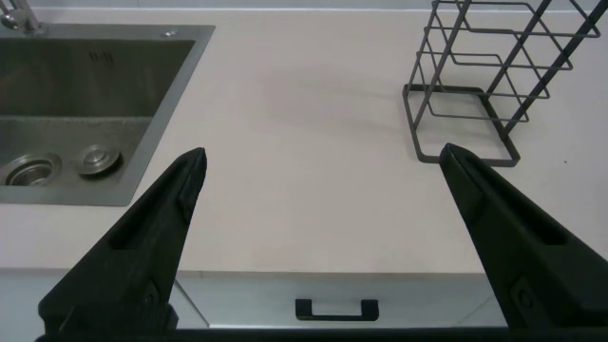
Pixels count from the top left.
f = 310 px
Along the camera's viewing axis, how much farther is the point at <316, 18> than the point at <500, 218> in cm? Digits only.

52.0

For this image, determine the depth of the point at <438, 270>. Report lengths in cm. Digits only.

26.0

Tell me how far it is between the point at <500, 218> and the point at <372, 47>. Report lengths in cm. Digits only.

50.0

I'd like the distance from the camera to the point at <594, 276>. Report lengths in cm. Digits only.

6.9

